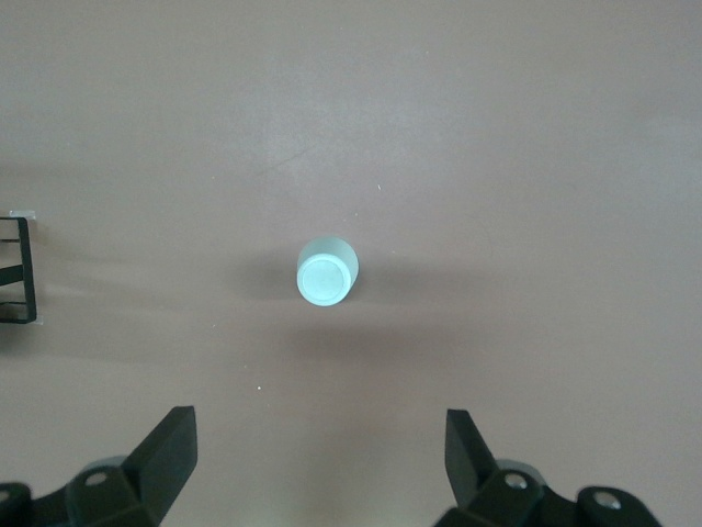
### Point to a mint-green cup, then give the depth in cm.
<327, 275>, 43.9 cm

